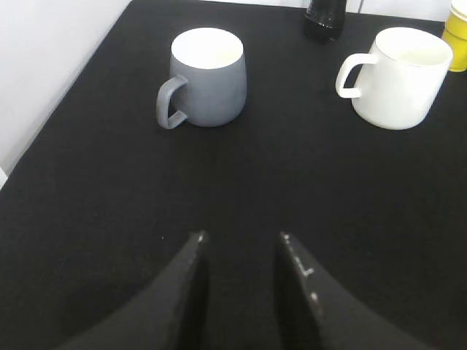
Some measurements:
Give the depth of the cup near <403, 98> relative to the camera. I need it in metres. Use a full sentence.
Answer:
Seen from the camera, the cup near <403, 98> lies at a depth of 0.398 metres.
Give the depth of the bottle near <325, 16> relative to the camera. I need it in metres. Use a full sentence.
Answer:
Seen from the camera, the bottle near <325, 16> lies at a depth of 0.531 metres.
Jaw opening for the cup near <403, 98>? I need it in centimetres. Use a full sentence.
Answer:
The cup near <403, 98> is approximately 10.3 centimetres in width.
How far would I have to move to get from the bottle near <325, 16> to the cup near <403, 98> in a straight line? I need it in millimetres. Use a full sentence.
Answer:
Between the bottle near <325, 16> and the cup near <403, 98>, the distance is 203 millimetres.
